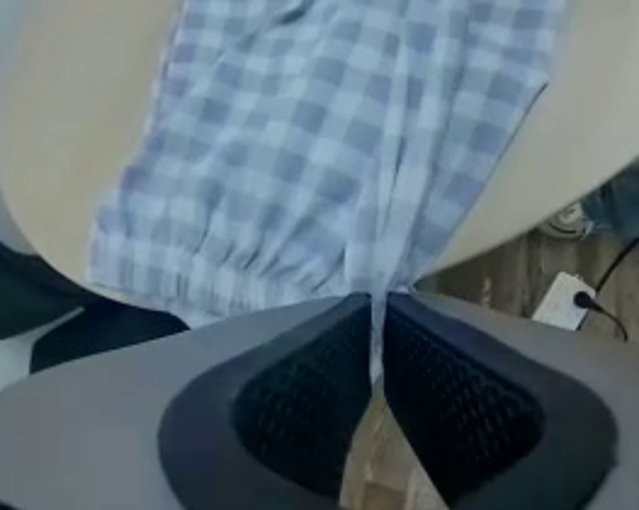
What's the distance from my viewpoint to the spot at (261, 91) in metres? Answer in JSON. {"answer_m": 0.160}
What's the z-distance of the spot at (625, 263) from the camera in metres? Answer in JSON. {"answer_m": 0.669}
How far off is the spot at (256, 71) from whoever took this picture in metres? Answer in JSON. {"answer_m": 0.163}
